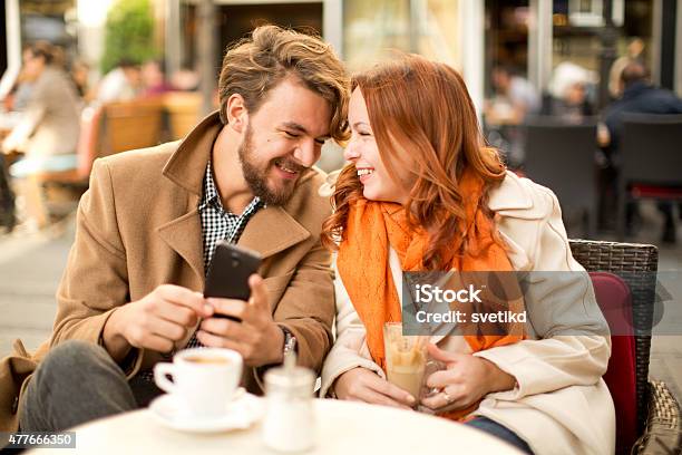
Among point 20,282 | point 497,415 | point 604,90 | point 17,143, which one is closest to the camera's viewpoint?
point 497,415

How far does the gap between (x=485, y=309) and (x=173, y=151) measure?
0.87 metres

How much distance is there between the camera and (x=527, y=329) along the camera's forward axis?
2182mm

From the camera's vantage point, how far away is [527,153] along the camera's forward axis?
7.04 m

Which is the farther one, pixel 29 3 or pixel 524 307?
pixel 29 3

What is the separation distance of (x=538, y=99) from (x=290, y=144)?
9.82 meters

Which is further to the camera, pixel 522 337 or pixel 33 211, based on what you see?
pixel 33 211

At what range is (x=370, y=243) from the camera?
2.25 metres

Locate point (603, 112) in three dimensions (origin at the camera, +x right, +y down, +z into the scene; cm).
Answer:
(232, -102, 856)

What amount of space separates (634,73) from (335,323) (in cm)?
605

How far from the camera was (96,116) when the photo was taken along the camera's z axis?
23.9ft

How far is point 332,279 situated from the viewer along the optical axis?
8.11 ft

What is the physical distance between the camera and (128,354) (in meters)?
2.16

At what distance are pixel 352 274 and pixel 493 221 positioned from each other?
0.34m

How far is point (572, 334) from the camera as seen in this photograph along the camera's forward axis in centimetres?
213

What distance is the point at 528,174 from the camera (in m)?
7.04

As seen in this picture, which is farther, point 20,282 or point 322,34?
point 322,34

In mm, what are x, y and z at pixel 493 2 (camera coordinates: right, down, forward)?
(1962, -2897, 12484)

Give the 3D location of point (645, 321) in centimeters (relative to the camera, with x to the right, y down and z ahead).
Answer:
(74, 23, 235)

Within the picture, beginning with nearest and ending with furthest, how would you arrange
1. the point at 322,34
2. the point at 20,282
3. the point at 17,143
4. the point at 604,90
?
the point at 20,282
the point at 17,143
the point at 604,90
the point at 322,34

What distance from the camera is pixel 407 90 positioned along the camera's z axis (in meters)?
2.18

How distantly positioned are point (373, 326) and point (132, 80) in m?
9.85

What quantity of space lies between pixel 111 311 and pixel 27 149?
5.65 meters
